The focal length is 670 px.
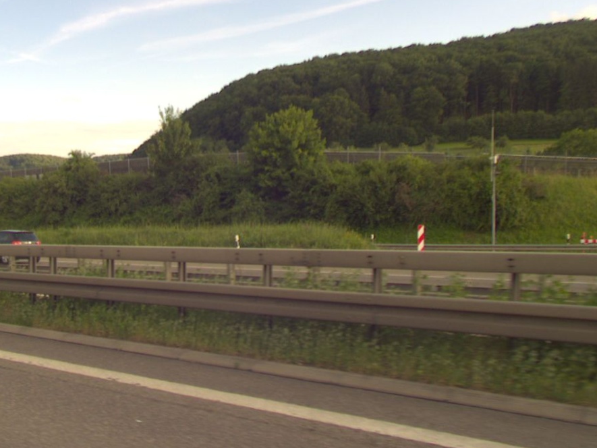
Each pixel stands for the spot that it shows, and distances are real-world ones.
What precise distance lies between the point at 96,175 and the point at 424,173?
30.2 m

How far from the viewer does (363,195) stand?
48.2m

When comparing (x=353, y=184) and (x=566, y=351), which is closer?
(x=566, y=351)

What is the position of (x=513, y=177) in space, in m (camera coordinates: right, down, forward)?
(13.55, -2.93, 47.52)

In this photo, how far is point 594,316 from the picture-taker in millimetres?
6154

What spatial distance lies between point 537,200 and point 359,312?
43.8m

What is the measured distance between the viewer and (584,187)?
163ft

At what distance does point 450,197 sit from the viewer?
4737 centimetres

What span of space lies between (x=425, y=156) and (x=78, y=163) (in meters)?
32.1

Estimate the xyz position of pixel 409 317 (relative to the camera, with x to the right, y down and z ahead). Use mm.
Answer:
(1034, 873, 6845)

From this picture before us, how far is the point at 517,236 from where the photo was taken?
4613 centimetres

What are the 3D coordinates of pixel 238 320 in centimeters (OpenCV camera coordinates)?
(-74, 115, 827)

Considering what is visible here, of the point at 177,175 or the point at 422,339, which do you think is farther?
the point at 177,175

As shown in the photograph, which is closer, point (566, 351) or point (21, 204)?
point (566, 351)

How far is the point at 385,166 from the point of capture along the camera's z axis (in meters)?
48.5

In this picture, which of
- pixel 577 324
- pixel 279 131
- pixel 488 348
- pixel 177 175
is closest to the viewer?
pixel 577 324

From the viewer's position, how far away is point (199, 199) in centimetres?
5382

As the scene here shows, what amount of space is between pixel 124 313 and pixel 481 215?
4060 cm

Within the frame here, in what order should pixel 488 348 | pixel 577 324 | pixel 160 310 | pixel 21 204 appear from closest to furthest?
pixel 577 324
pixel 488 348
pixel 160 310
pixel 21 204

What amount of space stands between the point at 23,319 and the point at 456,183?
129ft

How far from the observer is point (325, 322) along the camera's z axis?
780cm

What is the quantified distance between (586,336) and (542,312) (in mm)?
367

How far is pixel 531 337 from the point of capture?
265 inches
